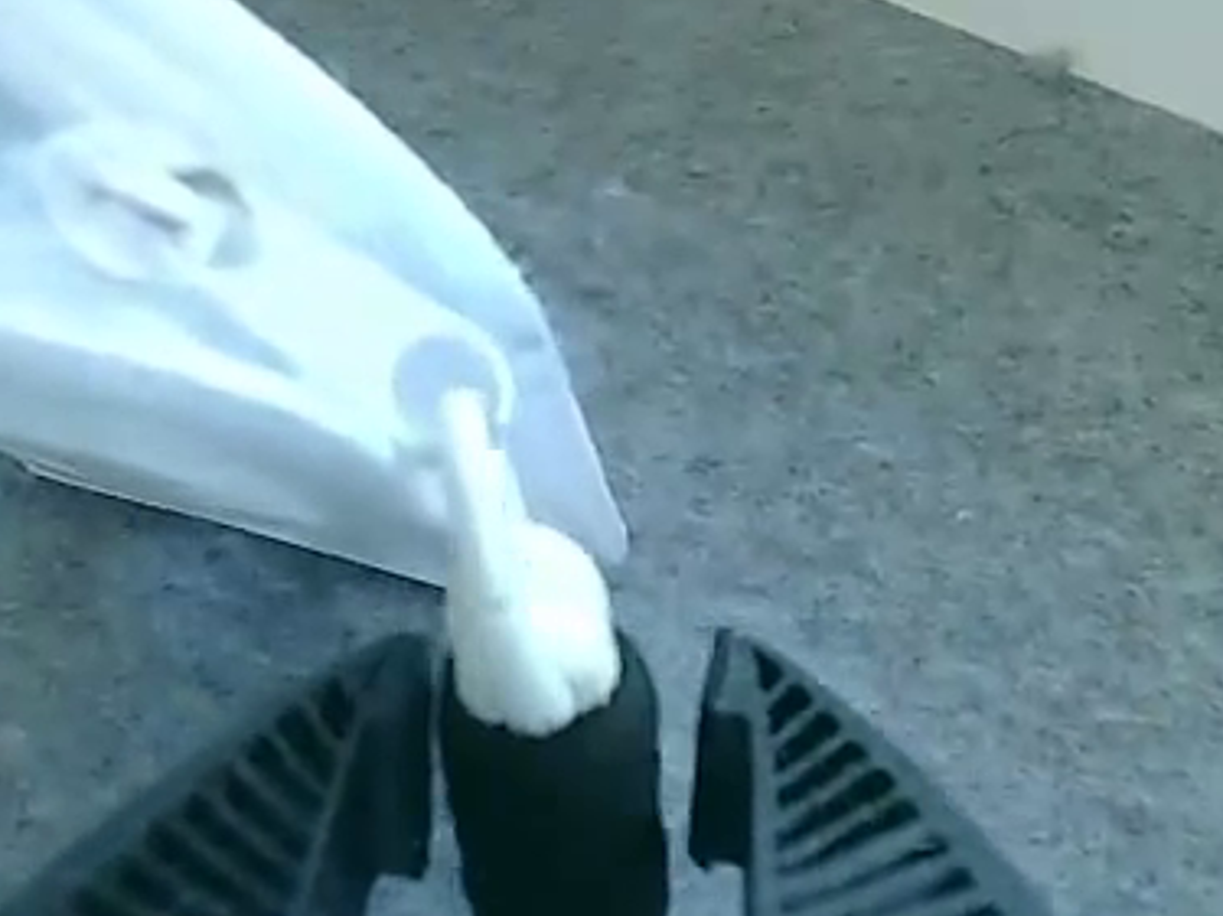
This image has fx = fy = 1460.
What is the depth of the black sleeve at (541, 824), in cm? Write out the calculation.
Real size ≈ 1.7 cm
Edges: (457, 839), (660, 805)
Size in the image = √((660 - 457)² + (839 - 805)²) = 206 px
Depth = focal length × real size / size in the image = 1460 × 1.7 / 206 = 12.0 cm
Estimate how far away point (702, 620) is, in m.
0.28
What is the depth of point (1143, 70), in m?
0.43
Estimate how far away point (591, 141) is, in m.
0.40
